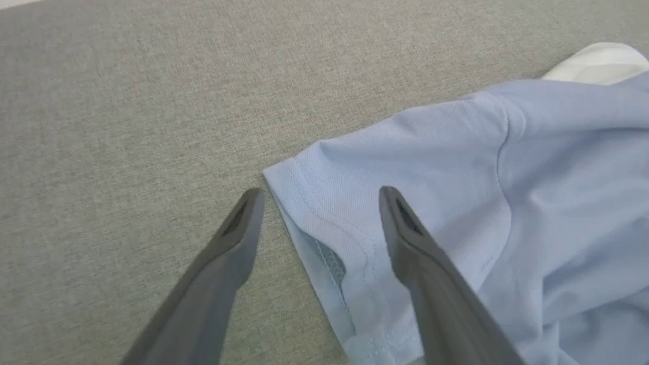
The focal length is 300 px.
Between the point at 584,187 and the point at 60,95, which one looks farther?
the point at 584,187

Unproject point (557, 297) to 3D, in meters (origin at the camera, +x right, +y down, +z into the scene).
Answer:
(0.129, 0.064, 0.163)

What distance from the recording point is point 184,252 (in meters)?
0.14

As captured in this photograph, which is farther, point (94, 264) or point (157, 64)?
point (157, 64)

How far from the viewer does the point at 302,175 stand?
0.16 metres

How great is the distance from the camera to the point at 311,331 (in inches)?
5.60

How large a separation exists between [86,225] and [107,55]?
0.10 meters

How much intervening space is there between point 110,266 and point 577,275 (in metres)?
0.24

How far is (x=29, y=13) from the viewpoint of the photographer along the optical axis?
6.29 inches

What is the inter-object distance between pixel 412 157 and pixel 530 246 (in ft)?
0.27

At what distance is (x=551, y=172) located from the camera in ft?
0.60

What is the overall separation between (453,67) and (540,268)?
0.14 metres

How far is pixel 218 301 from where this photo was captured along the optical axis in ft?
0.23

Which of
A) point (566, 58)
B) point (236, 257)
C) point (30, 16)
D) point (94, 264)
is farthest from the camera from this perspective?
point (566, 58)

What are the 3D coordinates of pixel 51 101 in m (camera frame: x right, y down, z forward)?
(-0.146, -0.043, 0.145)

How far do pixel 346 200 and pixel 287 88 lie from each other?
7.7 cm

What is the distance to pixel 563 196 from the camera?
0.574 feet

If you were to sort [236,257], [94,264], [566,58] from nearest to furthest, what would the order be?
1. [236,257]
2. [94,264]
3. [566,58]

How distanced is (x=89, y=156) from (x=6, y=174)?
3.9cm

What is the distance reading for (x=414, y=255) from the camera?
0.08 m

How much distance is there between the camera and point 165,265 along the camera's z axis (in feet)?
0.44

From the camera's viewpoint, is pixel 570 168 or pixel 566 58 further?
pixel 566 58

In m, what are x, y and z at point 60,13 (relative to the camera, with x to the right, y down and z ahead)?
(-0.162, -0.104, 0.163)
